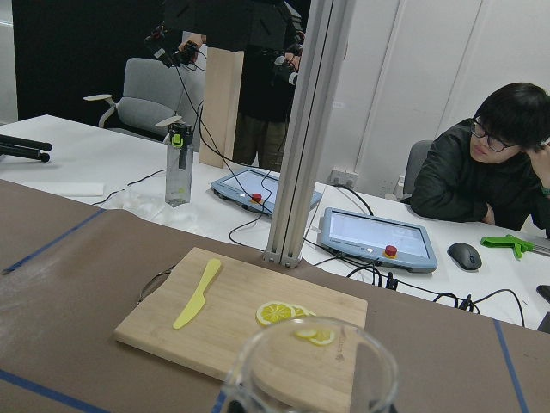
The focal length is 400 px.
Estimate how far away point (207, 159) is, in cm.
142.8
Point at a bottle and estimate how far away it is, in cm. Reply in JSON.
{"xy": [180, 132], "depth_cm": 101.2}
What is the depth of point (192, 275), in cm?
66.6
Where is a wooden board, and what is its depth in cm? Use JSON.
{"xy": [204, 346], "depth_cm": 54.0}
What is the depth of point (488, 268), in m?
1.082
